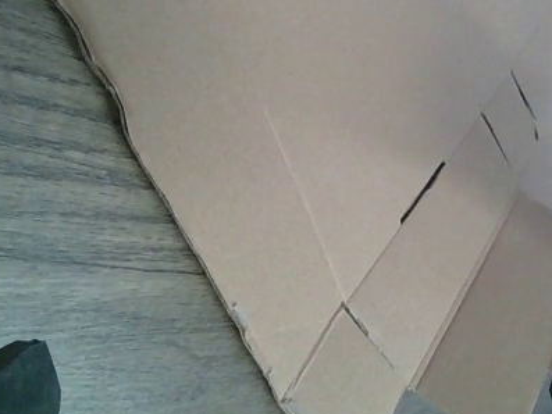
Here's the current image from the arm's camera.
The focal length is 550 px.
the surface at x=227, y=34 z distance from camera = 20.0 cm
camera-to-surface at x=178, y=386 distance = 20.0 cm
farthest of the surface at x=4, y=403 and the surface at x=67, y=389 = the surface at x=67, y=389
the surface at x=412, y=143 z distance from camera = 30.7 cm
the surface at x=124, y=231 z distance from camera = 17.7 cm
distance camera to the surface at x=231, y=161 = 20.7 cm
